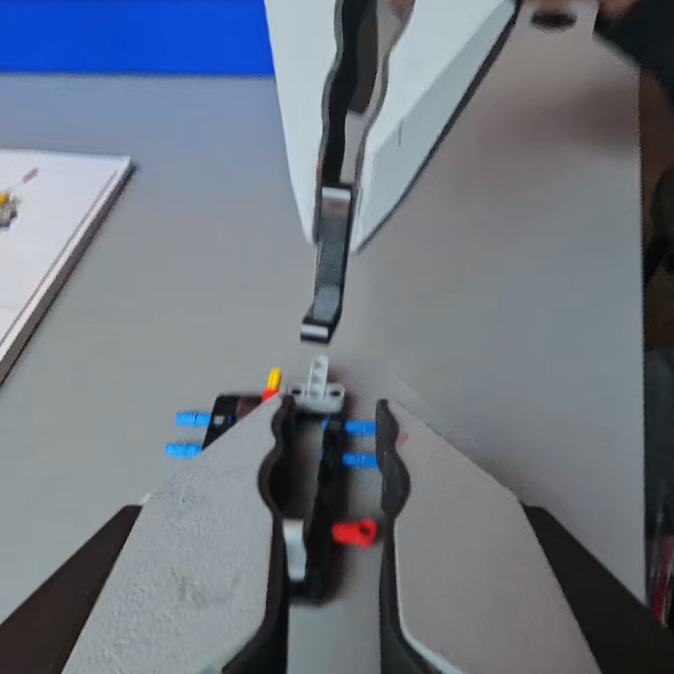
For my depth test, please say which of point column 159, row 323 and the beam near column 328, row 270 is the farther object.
point column 159, row 323

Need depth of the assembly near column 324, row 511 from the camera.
19 centimeters

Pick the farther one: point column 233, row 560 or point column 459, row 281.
point column 459, row 281

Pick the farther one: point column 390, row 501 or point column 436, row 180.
point column 436, row 180

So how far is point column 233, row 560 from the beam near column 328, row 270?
10 centimeters

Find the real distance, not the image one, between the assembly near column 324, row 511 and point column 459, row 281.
15 centimeters

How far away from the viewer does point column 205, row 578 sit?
7 centimeters

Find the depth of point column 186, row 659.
6 centimeters

